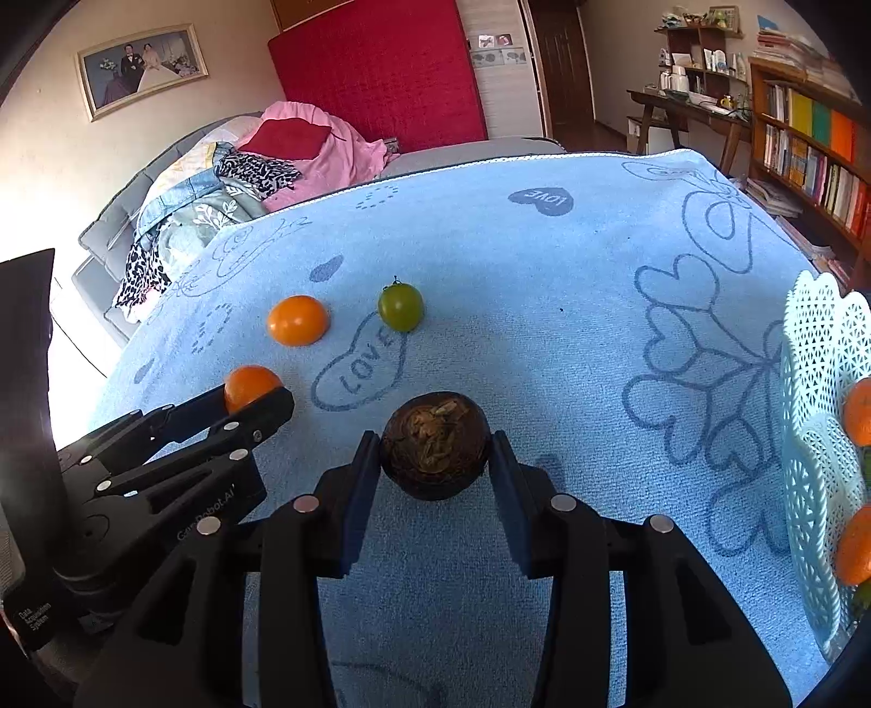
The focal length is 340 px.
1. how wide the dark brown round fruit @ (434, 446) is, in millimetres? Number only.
38
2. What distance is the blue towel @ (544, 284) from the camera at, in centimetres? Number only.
21.2
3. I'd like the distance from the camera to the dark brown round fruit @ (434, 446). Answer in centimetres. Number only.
10.9
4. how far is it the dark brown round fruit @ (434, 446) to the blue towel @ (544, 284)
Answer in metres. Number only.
0.150
